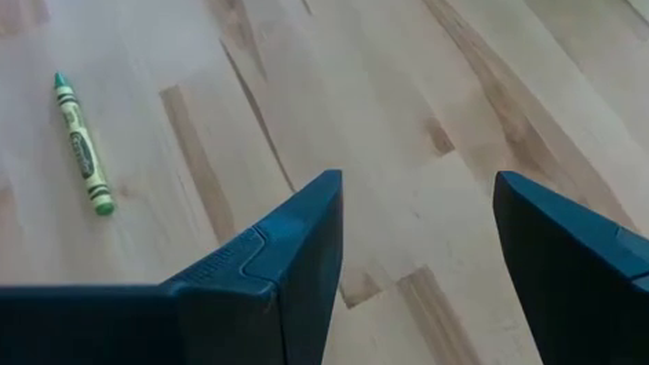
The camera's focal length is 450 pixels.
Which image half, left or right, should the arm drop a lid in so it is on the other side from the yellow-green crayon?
right
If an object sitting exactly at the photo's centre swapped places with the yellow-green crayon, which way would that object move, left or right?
left
